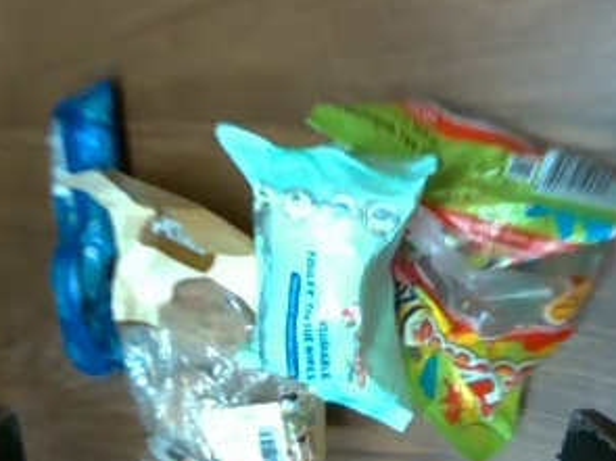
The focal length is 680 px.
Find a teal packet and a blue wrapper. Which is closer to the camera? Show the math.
Teal packet: pixel (333, 201), depth ≈ 24.9 cm
Blue wrapper: pixel (82, 126), depth ≈ 41.7 cm
Comparison: 24.9 < 41.7
Closer to the camera: teal packet
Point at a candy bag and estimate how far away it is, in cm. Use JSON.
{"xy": [525, 197], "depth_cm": 26.1}
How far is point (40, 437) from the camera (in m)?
0.527
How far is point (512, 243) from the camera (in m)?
0.260
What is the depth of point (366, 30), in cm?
33.1
